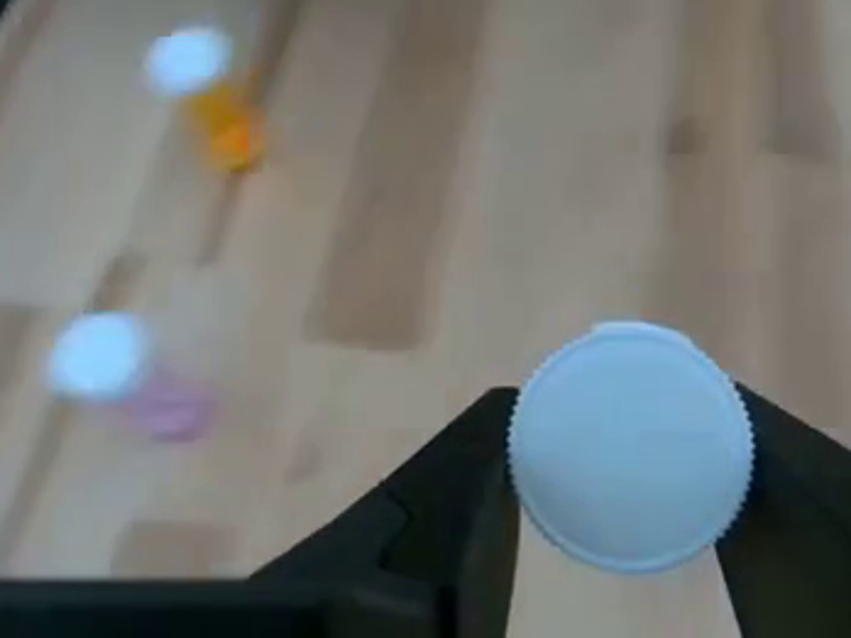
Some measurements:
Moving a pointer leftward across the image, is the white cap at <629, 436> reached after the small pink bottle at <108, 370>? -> no
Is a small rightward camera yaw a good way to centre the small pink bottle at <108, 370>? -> no
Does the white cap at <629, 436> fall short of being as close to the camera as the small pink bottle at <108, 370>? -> no
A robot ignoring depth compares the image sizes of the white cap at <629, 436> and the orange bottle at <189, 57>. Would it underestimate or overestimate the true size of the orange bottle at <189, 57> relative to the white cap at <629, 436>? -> underestimate
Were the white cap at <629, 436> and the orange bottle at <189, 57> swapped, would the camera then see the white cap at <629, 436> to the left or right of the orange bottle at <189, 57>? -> left
